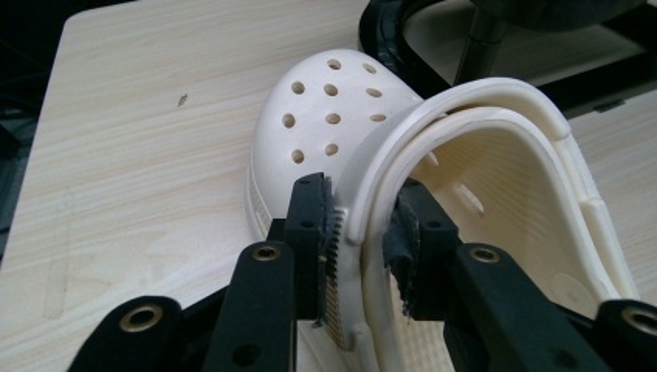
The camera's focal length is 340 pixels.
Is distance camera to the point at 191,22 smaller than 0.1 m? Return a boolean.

False

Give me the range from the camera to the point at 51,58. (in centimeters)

Approx. 113.6 cm

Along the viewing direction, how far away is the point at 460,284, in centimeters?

Approx. 6.9 cm

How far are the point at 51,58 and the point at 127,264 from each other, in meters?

Approx. 1.351 m

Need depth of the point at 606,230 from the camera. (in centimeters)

Approx. 10.8 cm

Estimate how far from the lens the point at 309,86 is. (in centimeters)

Approx. 17.2 cm

